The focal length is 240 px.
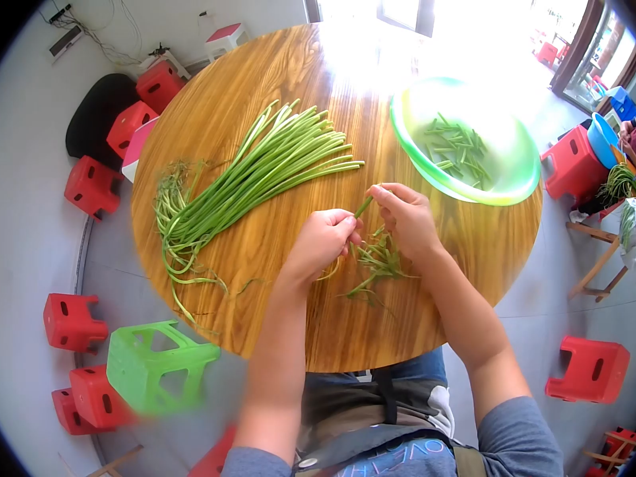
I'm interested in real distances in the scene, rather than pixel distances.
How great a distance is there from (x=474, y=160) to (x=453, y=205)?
0.127 m

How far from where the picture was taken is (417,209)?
29.4 centimetres

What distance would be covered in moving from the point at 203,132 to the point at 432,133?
1.721 feet

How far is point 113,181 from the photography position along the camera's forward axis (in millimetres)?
1250

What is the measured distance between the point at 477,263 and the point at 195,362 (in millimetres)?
1036

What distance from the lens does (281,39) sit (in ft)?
2.062

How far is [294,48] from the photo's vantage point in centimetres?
59.3

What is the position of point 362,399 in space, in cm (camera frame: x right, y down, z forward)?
(9.2, 33.5, 42.1)

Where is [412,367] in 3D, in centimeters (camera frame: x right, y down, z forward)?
(21.0, 28.8, 46.3)

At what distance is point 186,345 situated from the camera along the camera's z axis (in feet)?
2.705

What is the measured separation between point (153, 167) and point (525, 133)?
852 mm

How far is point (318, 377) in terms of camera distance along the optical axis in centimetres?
49.3

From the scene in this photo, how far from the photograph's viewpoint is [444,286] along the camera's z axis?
0.945ft

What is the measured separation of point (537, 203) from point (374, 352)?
0.459 meters

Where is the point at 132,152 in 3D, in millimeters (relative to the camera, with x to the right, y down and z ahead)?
(-933, -438, 907)

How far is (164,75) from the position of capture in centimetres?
125.1

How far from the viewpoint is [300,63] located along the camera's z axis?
0.558m

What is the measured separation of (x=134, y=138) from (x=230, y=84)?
2.664ft
